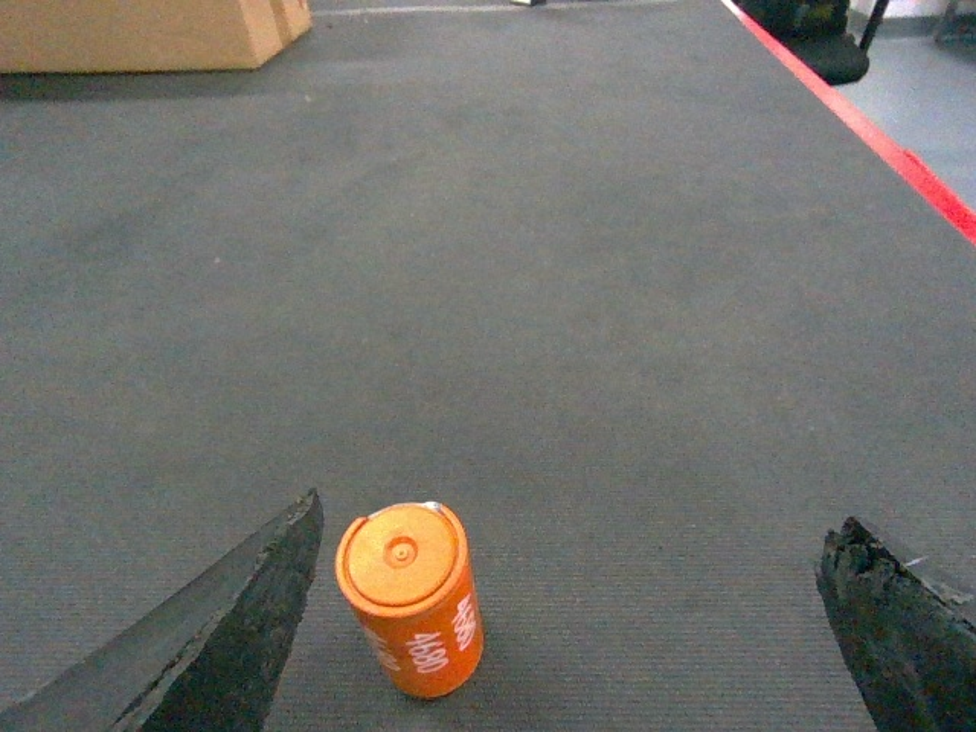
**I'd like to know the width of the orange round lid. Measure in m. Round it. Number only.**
0.04

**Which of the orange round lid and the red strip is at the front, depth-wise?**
orange round lid

